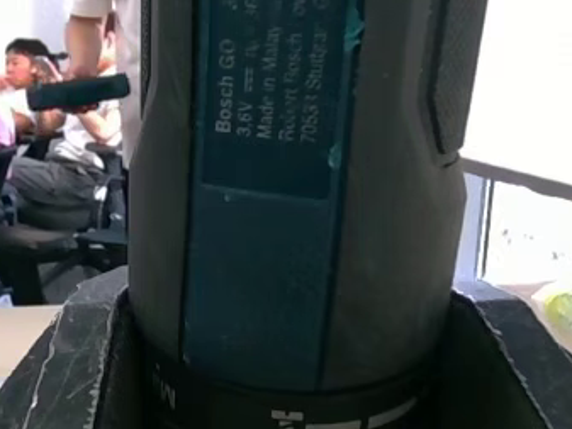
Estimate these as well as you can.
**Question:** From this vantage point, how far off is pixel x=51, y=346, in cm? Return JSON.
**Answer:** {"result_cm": 7.0}

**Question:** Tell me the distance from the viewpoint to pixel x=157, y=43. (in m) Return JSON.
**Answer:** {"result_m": 0.064}

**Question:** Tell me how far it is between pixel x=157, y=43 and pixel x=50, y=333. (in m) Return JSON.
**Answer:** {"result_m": 0.034}

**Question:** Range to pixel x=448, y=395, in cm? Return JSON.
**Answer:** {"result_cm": 8.1}

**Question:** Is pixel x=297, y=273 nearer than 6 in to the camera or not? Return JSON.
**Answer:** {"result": true}

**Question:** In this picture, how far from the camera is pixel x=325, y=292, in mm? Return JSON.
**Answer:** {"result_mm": 66}

